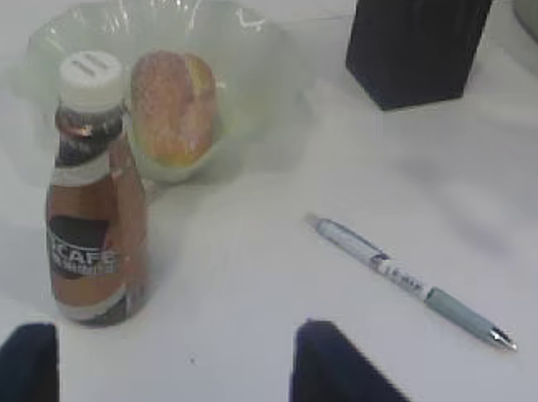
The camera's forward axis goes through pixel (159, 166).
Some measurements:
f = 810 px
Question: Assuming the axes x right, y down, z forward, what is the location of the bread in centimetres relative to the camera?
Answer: (0.7, -5.7, 56.4)

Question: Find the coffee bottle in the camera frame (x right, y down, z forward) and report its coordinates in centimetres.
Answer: (-3.4, 2.2, 42.3)

